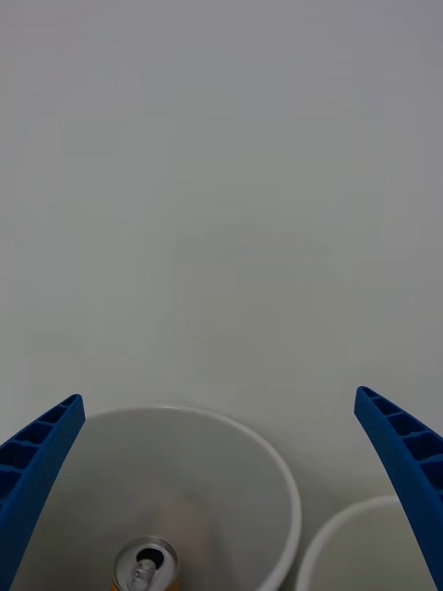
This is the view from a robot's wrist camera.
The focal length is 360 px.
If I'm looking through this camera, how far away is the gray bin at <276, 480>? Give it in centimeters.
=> 25.6 centimeters
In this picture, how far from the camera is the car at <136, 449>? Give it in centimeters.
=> Not in the image
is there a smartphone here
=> No
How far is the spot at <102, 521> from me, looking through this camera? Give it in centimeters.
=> 30.2 centimeters
